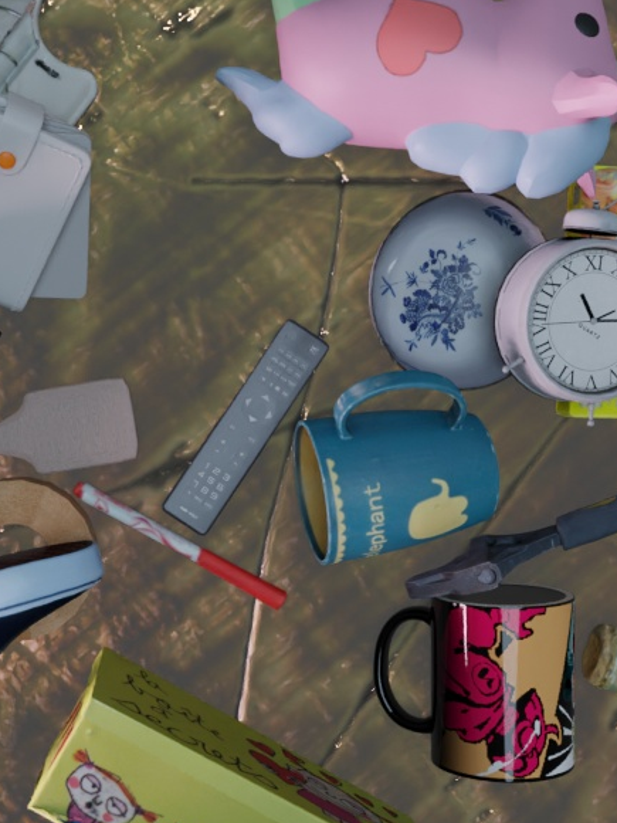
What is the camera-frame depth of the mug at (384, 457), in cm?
73.6
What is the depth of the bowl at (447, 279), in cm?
75.6
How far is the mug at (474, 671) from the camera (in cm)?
76.0
